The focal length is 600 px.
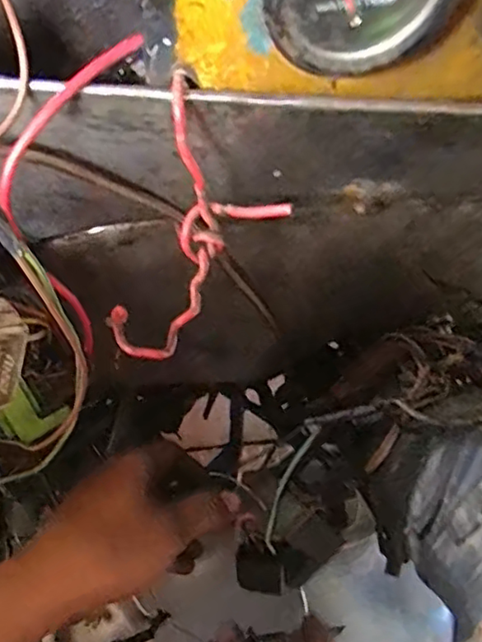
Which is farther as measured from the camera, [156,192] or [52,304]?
[156,192]

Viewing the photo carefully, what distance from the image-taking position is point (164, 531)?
0.300 meters

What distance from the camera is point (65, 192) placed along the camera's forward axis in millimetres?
278

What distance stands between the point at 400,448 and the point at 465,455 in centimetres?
5.7

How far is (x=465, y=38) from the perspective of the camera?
0.232 metres

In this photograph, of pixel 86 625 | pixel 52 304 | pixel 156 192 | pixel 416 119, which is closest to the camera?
pixel 52 304

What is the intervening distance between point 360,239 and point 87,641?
0.613 metres

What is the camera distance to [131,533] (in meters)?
0.289

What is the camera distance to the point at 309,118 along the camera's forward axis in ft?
0.801

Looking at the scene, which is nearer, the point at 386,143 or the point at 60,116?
the point at 60,116

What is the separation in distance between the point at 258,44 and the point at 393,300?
23.1 centimetres

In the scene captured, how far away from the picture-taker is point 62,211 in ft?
0.962

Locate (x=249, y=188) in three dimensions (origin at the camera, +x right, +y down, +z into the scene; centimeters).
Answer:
(0.1, -5.4, 28.3)

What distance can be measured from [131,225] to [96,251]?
30 mm

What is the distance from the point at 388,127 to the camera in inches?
9.92

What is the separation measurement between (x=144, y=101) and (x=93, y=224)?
0.092 m

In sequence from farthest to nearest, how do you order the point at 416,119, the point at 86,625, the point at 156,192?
the point at 86,625 > the point at 156,192 > the point at 416,119

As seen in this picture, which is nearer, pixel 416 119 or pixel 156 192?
pixel 416 119

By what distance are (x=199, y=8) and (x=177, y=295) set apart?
20.1 centimetres

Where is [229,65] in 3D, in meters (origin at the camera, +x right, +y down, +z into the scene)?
(-0.006, -0.085, 0.230)

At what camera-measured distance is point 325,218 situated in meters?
0.335

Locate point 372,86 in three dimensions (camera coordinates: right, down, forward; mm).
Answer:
(44, -79, 242)

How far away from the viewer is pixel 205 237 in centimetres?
27.1
